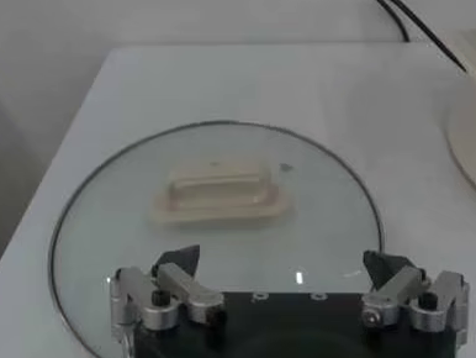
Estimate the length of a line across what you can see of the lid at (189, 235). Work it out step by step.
Actual size ~ 27.1 cm
Edges: (50, 282), (359, 180)
Size in the image = sqrt((359 - 50)**2 + (282 - 180)**2) = 325 px
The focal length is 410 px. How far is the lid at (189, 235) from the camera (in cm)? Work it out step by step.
Distance = focal length * actual size / size in the image = 410 * 27.1 / 325 = 34.2 cm
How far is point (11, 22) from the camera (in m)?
0.531
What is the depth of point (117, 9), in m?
0.539
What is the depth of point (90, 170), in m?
0.390
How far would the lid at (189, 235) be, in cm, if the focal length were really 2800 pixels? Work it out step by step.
Distance = focal length * actual size / size in the image = 2800 * 27.1 / 325 = 233.5 cm
